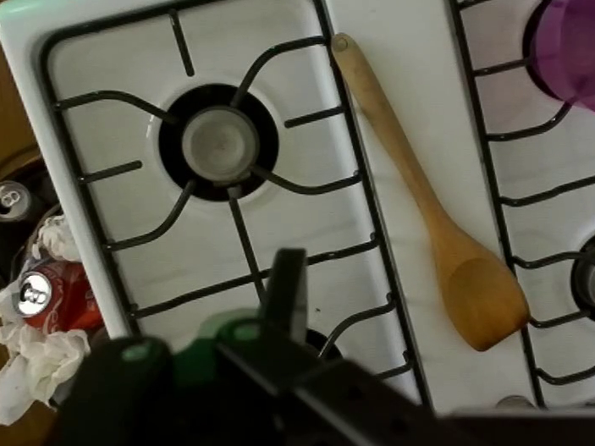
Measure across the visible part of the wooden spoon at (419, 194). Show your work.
Actual size: about 29.9 cm
Endpoints: (331, 47), (505, 337)
Apparent size = sqrt((505 - 331)^2 + (337 - 47)^2) = 338 px
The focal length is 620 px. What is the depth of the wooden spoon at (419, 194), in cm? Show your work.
Depth = focal length * actual size / apparent size = 620 * 29.9 / 338 = 54.8 cm
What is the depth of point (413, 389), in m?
0.592
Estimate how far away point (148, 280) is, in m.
0.540
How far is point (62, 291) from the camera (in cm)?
74.9
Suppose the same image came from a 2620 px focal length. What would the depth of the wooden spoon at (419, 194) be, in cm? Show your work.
Depth = focal length * actual size / apparent size = 2620 * 29.9 / 338 = 231.8 cm
